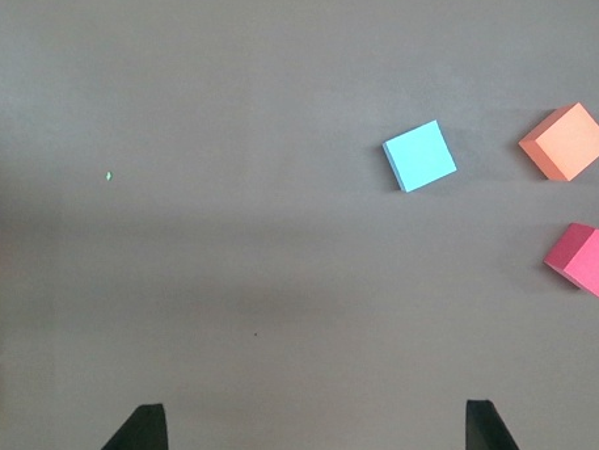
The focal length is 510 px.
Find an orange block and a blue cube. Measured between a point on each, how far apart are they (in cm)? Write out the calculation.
Orange block: pixel (566, 139), depth: about 54.7 cm
Blue cube: pixel (418, 155), depth: about 54.9 cm
Offset in the image plane: about 16.2 cm
Depth offset = 54.9 - 54.7 = 0.2 cm
Straight-line distance = sqrt(offset in the image plane^2 + depth offset^2) = sqrt(16.2^2 + 0.2^2) = 16.2 cm
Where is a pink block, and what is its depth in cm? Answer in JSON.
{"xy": [585, 256], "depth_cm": 56.3}
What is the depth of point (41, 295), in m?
0.625
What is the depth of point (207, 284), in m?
0.624
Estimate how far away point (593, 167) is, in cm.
60.9
